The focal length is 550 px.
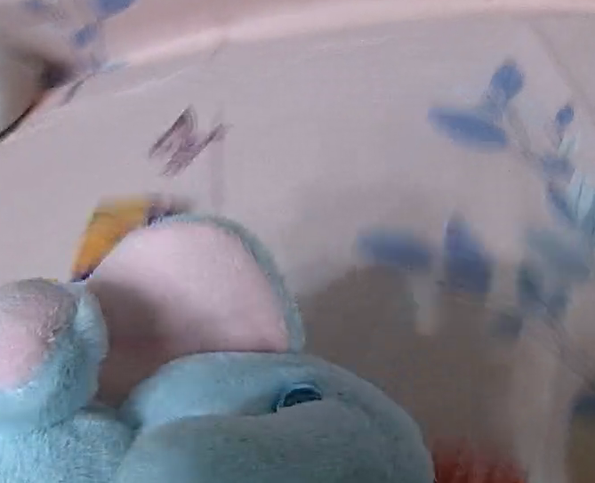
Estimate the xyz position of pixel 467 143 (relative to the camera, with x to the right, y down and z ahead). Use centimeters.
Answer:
(10.9, -6.4, 33.6)

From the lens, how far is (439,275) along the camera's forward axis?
284 millimetres

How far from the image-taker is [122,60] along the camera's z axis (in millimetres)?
488

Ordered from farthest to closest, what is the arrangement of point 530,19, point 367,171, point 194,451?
point 530,19 > point 367,171 > point 194,451

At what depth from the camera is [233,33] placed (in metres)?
0.470

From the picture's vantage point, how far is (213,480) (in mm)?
71

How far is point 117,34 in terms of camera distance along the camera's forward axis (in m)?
0.478

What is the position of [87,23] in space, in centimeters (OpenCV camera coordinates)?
(-18.9, -21.4, 46.7)

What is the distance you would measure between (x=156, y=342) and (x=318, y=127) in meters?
0.278

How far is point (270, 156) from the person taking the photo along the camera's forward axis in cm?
35.6

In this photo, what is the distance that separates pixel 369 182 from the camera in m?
0.330

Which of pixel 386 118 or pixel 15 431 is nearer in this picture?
pixel 15 431

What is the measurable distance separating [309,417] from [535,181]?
0.901 feet

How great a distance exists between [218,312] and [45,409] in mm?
42

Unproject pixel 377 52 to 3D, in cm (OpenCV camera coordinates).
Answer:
(6.6, -14.8, 40.9)

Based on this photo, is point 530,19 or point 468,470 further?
point 530,19

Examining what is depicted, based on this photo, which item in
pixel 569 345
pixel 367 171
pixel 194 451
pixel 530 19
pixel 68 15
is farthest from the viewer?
pixel 68 15

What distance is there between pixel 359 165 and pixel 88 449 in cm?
28.1

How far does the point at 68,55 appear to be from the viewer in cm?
49.0

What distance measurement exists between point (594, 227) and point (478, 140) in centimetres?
9.3

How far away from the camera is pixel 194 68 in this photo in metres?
0.436

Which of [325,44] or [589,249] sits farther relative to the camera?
[325,44]

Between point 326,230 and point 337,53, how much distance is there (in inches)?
6.95
